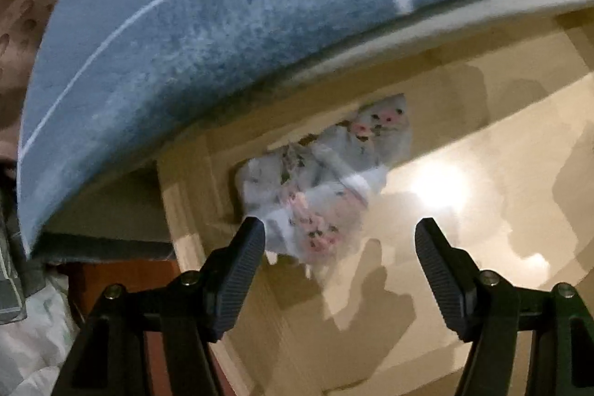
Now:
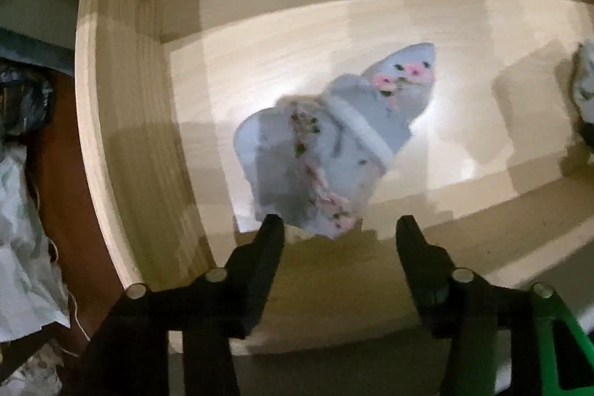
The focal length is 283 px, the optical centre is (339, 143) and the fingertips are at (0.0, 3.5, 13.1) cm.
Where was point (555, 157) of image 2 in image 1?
out of view
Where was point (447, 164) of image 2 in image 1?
[526, 271]
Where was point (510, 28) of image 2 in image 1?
[551, 131]
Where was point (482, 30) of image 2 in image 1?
[530, 146]
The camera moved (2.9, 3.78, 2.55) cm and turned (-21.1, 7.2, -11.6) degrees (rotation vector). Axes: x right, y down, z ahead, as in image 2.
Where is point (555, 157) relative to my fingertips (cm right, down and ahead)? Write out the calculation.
Same point in image 1: out of view, so can't triangulate
Depth by eye ≈ 17.3 cm
Right of the camera ≈ 16.8 cm
Down from the camera ≈ 1.1 cm
Offset = (right, down, depth) − fingertips = (16.8, 1.1, 17.3) − (0.0, 3.5, 13.1) = (16.8, -2.4, 4.2) cm
Between the fingers? no
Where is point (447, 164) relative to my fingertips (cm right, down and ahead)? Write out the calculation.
Same point in image 1: (526, 271)
Lens distortion: too large to triangulate
Depth by eye ≈ 16.7 cm
Right of the camera ≈ 6.7 cm
Down from the camera ≈ 1.3 cm
Offset = (right, down, depth) − fingertips = (6.7, 1.3, 16.7) − (0.0, 3.5, 13.1) = (6.7, -2.2, 3.6) cm
Between the fingers? no
